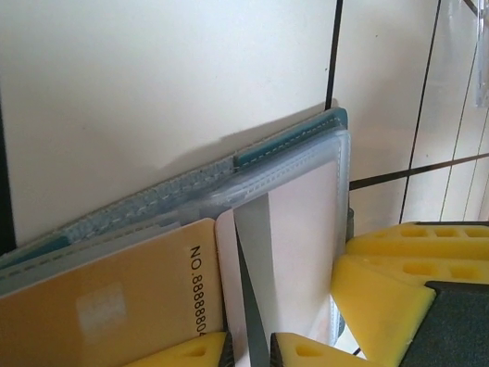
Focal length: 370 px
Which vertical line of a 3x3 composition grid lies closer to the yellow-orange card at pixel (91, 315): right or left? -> left
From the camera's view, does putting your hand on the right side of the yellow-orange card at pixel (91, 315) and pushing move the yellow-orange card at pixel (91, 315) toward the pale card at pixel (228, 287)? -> no
